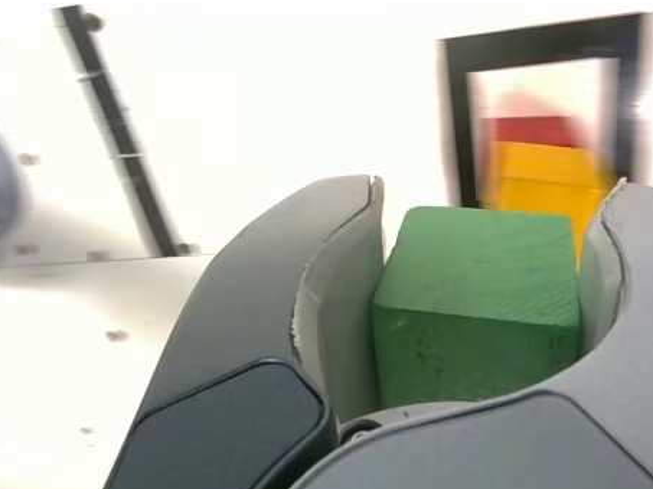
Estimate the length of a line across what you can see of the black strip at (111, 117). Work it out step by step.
Actual size ~ 14.9 cm
Edge pixels: (66, 7), (169, 256)
Size in the image = sqrt((169 - 66)**2 + (256 - 7)**2) = 269 px
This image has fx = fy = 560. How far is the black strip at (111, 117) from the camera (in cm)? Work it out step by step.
Distance = focal length * actual size / size in the image = 560 * 14.9 / 269 = 31.0 cm
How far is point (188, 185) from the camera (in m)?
0.327
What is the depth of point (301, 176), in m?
0.315
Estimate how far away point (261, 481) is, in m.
0.062
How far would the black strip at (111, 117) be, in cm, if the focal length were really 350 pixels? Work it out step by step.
Distance = focal length * actual size / size in the image = 350 * 14.9 / 269 = 19.4 cm
